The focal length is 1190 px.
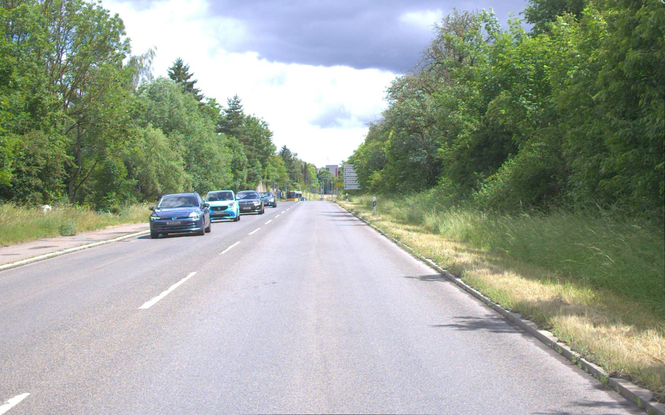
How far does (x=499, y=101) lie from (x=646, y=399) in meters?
40.4

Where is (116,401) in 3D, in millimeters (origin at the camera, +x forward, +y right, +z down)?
(8449, -1520, 1406)

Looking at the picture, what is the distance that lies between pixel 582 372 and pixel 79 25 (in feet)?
164

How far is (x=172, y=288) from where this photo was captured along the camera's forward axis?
1761cm

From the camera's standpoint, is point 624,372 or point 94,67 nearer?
point 624,372

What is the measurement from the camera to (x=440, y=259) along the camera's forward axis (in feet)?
77.7

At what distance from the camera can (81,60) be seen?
60.3m

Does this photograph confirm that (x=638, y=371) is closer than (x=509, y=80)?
Yes

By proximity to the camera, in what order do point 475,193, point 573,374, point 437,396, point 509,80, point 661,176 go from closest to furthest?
point 437,396, point 573,374, point 661,176, point 509,80, point 475,193

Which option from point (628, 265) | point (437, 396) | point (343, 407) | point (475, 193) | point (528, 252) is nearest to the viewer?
point (343, 407)

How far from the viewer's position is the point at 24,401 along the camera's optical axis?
8524mm

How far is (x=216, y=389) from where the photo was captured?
29.7ft

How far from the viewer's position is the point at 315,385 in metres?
9.19

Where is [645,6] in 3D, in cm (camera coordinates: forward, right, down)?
(2183, 580, -361)

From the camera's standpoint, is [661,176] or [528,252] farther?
[528,252]

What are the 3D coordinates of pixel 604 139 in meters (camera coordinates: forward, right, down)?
(29.96, 6.93, -1.60)

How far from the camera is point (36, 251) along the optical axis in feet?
99.9

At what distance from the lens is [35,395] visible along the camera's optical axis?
28.6ft

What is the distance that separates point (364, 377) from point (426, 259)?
51.8 ft

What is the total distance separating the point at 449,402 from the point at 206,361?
2.82 metres

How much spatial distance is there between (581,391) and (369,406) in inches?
68.1

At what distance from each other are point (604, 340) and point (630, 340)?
25 centimetres

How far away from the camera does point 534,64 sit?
3961 cm
